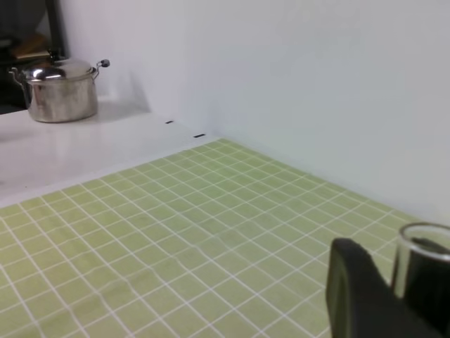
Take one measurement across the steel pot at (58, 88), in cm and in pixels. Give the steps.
True size ≈ 18.1 cm
Opposite edges: (59, 60), (59, 122)
Apparent size = 122 - 60 = 62 px
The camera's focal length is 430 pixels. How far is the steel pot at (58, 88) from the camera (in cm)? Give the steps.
Distance from the camera = focal length * true size / apparent size = 430 * 18.1 / 62 = 125.5 cm
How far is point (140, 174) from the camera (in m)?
0.879
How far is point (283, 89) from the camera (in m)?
0.880
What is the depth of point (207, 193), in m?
0.803
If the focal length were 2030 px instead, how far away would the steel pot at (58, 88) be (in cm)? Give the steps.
Distance from the camera = focal length * true size / apparent size = 2030 * 18.1 / 62 = 592.6 cm
